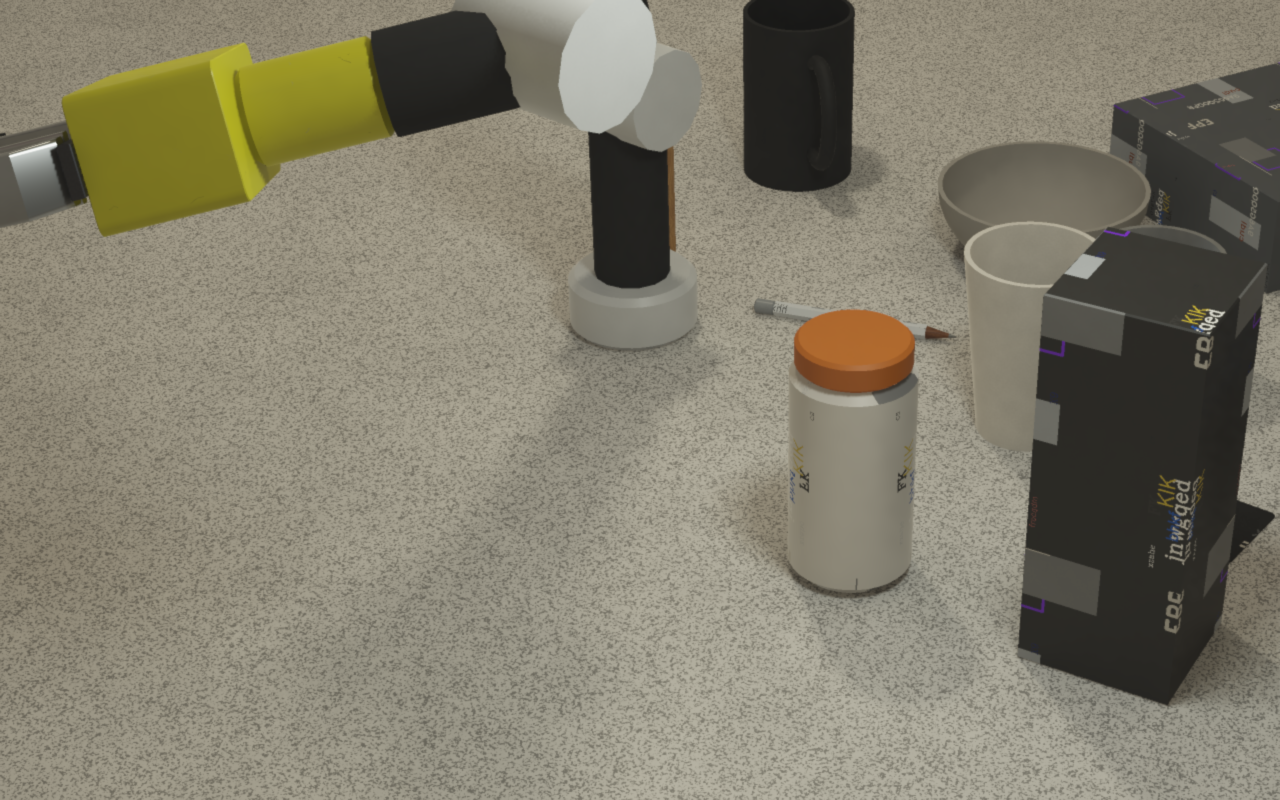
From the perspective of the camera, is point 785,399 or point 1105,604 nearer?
point 1105,604

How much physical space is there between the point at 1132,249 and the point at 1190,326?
0.071 meters

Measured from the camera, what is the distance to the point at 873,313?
3.643 feet

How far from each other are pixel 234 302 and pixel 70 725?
40.6 centimetres

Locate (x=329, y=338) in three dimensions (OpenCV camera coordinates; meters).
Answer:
(-0.186, -0.037, 1.372)

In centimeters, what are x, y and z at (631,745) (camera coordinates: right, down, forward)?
(-0.4, 15.8, 104.5)

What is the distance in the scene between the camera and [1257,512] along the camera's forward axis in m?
1.187

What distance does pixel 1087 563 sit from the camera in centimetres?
104.3

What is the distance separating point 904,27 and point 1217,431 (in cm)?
81.1

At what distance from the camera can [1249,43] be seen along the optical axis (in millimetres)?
1713

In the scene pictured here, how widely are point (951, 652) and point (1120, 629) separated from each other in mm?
86

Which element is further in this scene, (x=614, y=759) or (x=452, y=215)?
(x=452, y=215)

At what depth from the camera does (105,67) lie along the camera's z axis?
5.696 feet

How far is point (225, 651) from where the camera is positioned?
1.113m

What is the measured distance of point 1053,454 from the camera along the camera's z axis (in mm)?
1025

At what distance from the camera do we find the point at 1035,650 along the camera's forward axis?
1.084m

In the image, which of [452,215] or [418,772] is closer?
[418,772]
